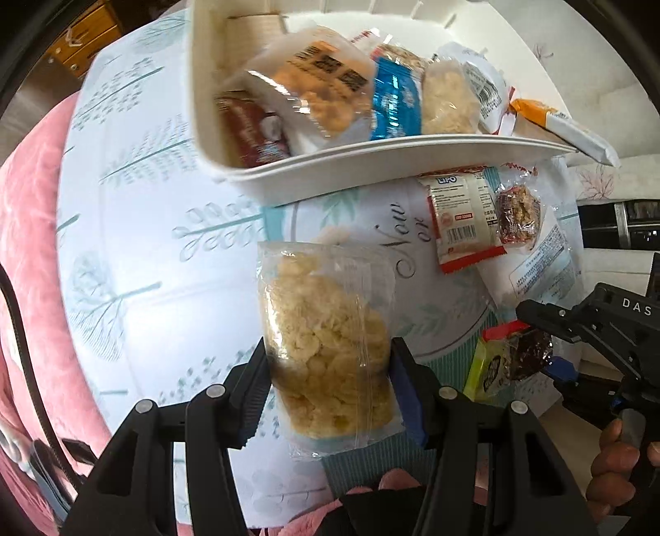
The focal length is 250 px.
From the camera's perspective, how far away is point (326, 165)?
0.100m

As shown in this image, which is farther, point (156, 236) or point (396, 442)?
point (396, 442)

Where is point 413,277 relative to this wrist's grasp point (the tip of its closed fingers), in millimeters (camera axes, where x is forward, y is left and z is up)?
(61, -66, 37)

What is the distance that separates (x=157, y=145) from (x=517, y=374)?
361 millimetres

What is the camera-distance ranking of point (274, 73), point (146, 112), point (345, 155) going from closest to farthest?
1. point (345, 155)
2. point (274, 73)
3. point (146, 112)

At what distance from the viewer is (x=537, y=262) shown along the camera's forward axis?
18.0 cm

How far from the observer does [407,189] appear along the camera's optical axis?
0.613 ft

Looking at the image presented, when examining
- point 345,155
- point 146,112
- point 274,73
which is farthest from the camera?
point 146,112

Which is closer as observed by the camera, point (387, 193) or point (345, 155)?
point (345, 155)

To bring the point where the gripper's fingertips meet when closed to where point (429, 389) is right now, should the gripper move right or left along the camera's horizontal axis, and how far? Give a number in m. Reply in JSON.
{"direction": "right", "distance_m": 0.035}

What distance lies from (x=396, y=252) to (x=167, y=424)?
0.178 metres

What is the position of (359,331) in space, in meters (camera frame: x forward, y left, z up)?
(0.099, -0.012, -0.020)

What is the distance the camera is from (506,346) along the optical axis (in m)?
0.189

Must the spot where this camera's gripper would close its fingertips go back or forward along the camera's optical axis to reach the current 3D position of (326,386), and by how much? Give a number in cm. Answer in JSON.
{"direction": "back", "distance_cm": 3.1}

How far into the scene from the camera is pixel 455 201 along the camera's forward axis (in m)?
0.177

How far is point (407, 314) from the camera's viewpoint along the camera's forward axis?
192 millimetres

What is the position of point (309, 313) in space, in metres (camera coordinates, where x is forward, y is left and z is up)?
(0.096, 0.007, -0.013)

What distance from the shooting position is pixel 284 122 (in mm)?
145

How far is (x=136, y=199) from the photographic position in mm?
155

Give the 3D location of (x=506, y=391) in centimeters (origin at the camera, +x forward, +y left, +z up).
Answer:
(21.9, -20.4, -12.9)

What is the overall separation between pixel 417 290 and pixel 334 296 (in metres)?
0.117

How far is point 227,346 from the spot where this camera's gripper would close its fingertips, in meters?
0.086

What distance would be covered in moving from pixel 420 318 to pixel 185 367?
0.629 ft

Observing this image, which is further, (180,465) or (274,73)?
(180,465)

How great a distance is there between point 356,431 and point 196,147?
0.462 feet

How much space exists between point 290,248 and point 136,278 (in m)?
0.146

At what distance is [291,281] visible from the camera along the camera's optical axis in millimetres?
97
